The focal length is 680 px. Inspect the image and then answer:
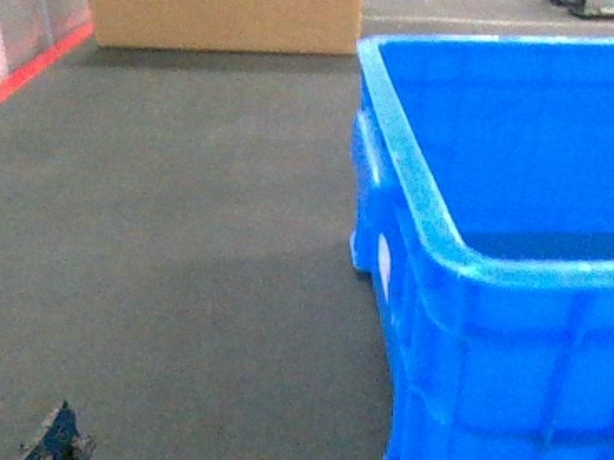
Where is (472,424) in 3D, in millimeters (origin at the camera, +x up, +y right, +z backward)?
(-75, 64, -256)

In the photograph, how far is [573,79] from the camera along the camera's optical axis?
0.505 metres

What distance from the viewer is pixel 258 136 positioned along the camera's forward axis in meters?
0.829

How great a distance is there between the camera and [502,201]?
552mm

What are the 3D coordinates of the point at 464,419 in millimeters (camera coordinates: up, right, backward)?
(-73, 60, -255)

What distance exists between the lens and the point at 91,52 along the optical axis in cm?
118.5

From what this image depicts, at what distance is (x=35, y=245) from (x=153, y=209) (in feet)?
0.367

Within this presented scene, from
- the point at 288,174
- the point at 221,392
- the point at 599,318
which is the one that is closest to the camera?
the point at 599,318

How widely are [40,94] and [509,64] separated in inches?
27.73

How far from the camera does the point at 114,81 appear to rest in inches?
40.84

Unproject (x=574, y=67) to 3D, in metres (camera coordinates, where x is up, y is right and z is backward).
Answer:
(0.118, 0.195, -0.501)

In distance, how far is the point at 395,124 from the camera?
1.132 ft

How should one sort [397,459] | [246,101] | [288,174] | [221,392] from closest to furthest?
1. [397,459]
2. [221,392]
3. [288,174]
4. [246,101]

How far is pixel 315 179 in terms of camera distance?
0.712m

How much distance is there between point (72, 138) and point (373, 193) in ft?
1.947

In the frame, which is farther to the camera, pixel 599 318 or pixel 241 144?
pixel 241 144

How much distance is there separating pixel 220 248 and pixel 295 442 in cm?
23.7

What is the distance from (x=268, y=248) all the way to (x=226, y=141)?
27.4 centimetres

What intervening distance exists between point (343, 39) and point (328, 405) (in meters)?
0.877

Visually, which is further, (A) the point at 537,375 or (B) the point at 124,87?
(B) the point at 124,87

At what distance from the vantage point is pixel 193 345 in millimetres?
451

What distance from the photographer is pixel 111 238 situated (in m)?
0.591

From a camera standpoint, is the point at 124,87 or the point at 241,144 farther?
the point at 124,87
